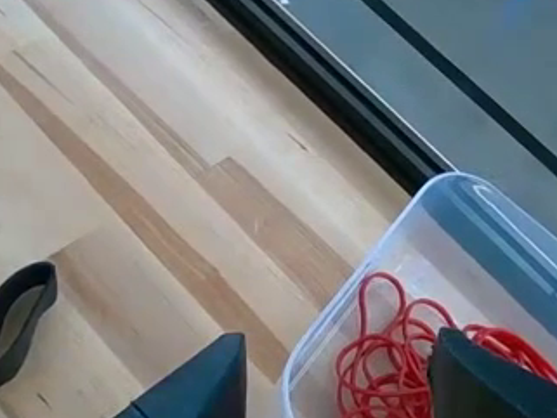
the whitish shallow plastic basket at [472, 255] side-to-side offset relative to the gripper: Right by 4 inches
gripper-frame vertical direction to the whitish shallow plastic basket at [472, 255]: Down
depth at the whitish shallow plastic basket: 13 inches
